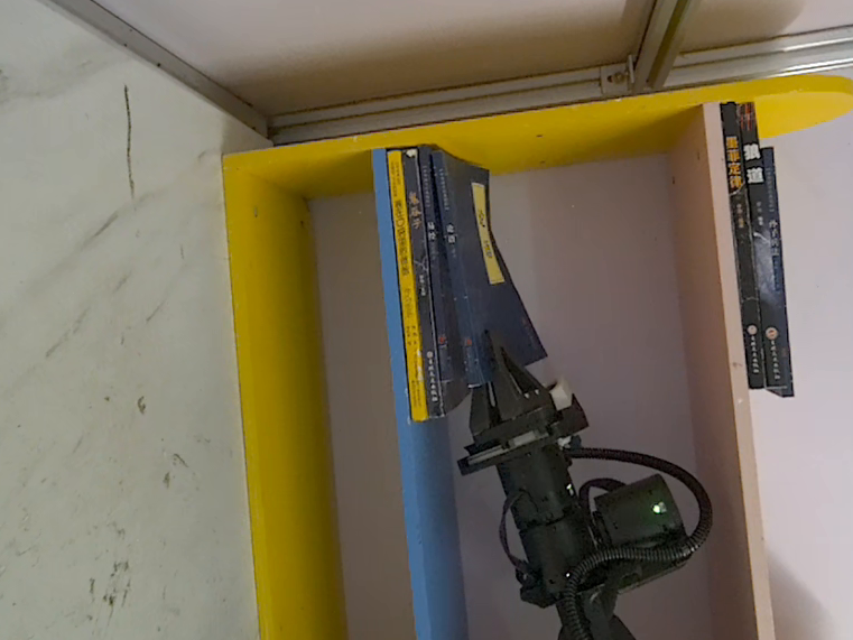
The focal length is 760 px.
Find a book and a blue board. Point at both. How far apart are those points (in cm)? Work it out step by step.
Book: at (729, 108), depth ≈ 58.9 cm
Blue board: at (423, 439), depth ≈ 65.5 cm
Offset across the image ≈ 35.0 cm
Depth offset = 65.5 - 58.9 = 6.6 cm
Distance = sqrt(offset across the image^2 + depth offset^2) = sqrt(35.0^2 + 6.6^2) = 35.6 cm
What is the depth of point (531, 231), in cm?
80.3
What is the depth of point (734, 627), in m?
0.656
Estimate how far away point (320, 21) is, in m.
0.593
